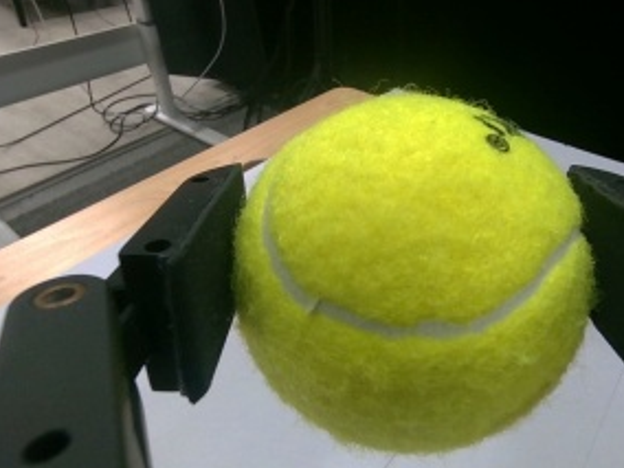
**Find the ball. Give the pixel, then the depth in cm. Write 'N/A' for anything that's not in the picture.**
(407, 266), 6 cm

